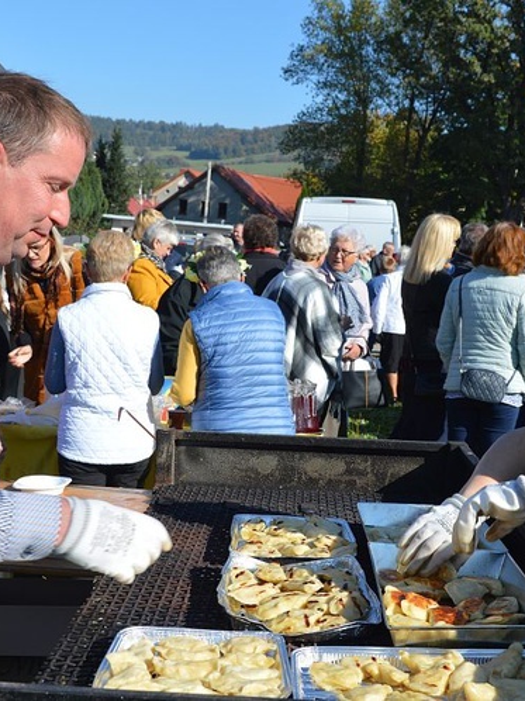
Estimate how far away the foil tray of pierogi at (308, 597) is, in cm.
226.8
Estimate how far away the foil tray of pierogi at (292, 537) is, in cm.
269.5
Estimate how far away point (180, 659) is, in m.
1.91
